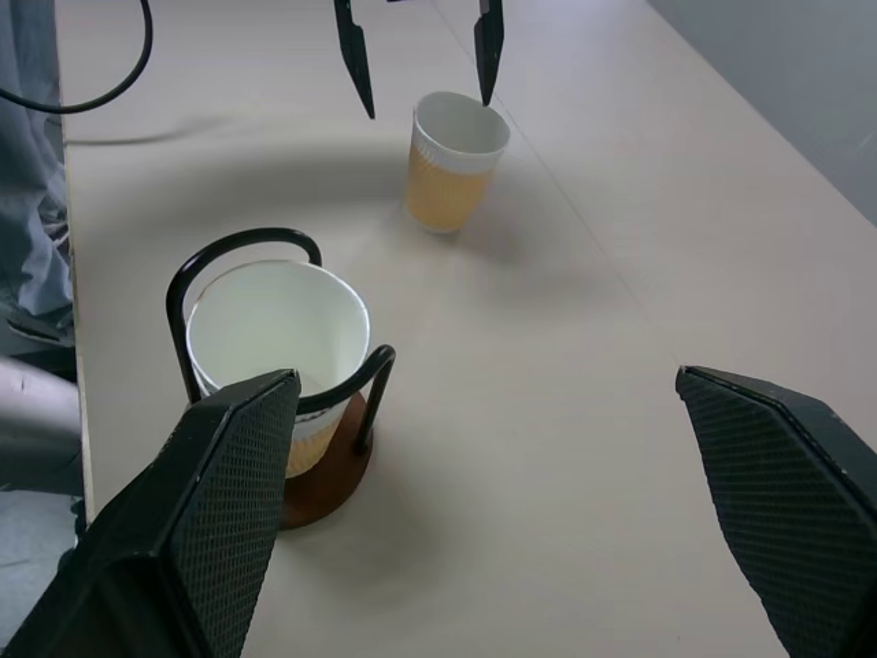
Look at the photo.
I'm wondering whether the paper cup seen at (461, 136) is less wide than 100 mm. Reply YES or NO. YES
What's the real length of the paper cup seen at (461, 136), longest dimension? 102 mm end to end.
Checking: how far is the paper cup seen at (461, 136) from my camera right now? 430 mm.
